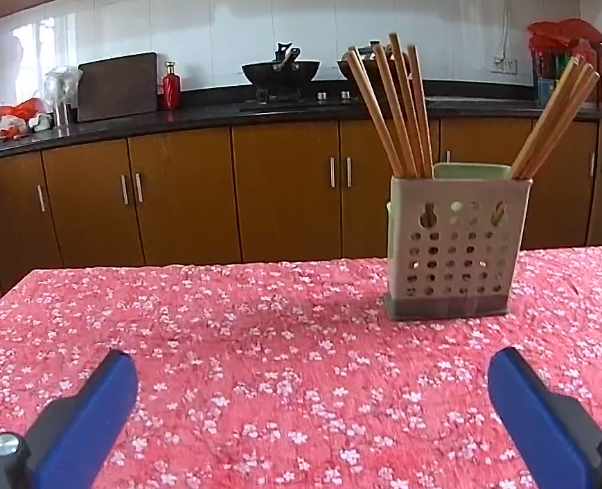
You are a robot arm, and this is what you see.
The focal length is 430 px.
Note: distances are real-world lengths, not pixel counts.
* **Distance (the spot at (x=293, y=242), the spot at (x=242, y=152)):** 0.39m.
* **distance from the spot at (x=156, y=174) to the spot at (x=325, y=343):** 1.28m.
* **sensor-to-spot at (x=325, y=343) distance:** 0.39m.
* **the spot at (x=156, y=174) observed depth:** 1.49m.
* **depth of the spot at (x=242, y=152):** 1.49m.
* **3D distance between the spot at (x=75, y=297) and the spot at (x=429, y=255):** 0.41m.
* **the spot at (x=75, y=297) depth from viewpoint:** 0.48m.
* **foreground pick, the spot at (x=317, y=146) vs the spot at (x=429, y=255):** The spot at (x=429, y=255).
